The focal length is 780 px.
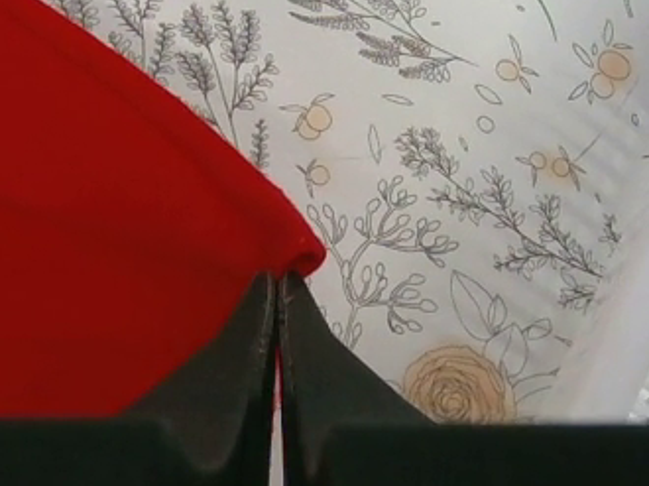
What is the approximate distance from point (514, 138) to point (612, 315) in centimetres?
12.5

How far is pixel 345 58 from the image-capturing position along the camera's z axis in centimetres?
27.4

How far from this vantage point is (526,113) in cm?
28.3

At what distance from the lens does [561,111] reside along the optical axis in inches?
11.22

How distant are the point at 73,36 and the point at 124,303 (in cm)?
8.7

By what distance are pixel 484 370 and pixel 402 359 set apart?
2.9cm

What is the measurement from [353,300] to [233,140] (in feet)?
0.223

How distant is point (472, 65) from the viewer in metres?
0.282

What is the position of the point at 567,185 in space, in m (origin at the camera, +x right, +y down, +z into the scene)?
(0.087, -0.021, 0.282)

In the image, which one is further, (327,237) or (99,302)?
(327,237)

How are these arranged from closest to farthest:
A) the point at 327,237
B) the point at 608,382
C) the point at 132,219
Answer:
the point at 608,382, the point at 132,219, the point at 327,237

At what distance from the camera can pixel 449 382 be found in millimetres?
266

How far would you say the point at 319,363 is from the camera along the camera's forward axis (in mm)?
99

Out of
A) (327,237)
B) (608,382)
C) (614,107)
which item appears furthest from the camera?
(614,107)

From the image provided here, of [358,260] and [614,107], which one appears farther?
[614,107]

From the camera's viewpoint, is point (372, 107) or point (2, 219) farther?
point (372, 107)

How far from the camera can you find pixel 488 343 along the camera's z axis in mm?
270

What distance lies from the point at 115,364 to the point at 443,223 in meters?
0.120

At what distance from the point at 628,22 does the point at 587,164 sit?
0.196 ft

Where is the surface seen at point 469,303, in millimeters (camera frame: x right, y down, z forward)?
(49, 21, 270)

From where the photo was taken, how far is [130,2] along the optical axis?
10.36 inches

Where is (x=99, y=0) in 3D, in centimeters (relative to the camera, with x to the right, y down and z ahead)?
(-7.9, -8.5, 26.1)

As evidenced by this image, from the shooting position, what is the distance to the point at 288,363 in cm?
10.1
